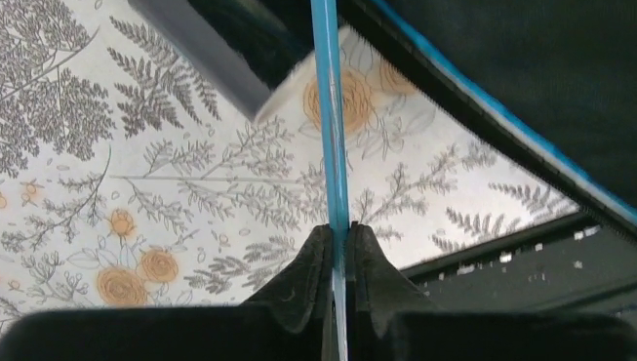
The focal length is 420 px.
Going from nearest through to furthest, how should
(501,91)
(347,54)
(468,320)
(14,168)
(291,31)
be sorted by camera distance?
(468,320) < (291,31) < (501,91) < (347,54) < (14,168)

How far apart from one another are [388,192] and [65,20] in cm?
21.6

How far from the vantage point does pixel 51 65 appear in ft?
0.88

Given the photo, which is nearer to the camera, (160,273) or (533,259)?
(533,259)

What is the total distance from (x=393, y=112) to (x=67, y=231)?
0.24 m

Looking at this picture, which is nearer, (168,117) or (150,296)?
(168,117)

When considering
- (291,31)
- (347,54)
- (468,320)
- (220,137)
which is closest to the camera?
(468,320)

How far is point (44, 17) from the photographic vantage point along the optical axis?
259 mm

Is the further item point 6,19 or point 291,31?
point 6,19

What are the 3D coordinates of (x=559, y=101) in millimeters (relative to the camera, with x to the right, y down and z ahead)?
(123, -40, 204)

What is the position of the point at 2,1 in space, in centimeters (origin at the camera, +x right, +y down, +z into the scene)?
(-18.6, -10.6, 26.1)

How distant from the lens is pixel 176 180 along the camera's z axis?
27.9 centimetres

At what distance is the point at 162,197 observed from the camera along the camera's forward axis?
0.936 ft

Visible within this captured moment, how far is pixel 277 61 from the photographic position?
0.18 metres

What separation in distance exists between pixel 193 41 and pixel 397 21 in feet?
0.30

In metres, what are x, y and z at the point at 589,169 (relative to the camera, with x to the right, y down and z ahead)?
(0.146, -0.006, 0.213)

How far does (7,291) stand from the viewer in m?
0.34

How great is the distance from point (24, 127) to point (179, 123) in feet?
0.36

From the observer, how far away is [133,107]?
0.27m

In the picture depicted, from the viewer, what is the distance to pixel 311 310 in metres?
0.07

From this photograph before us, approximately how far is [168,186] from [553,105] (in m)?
0.23

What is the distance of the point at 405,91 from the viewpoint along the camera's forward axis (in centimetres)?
23.0

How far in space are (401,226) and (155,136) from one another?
6.45 inches
